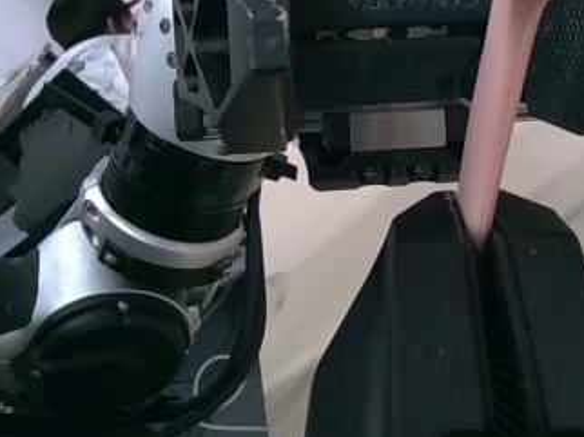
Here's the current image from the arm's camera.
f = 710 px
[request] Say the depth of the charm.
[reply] I don't see the charm anywhere in the frame.
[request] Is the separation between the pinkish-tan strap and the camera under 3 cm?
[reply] No.
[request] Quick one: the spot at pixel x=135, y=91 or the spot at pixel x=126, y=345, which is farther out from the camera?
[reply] The spot at pixel x=126, y=345.
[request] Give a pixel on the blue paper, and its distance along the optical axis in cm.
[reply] I can't see the blue paper here.
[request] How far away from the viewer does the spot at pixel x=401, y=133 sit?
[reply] Approximately 13.9 cm.
